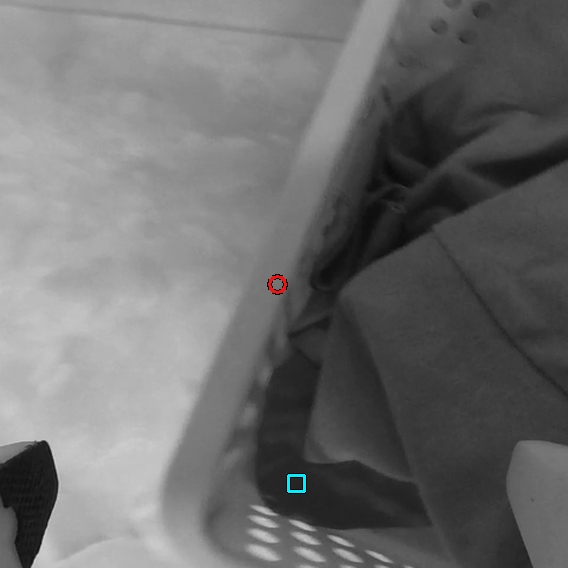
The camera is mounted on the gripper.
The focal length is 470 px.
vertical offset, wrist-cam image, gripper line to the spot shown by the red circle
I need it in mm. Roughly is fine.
17 millimeters up in the tool frame.
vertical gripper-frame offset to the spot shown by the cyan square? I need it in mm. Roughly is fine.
The spot shown by the cyan square is 75 millimeters down.
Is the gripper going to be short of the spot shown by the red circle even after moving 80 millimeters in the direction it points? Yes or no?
no
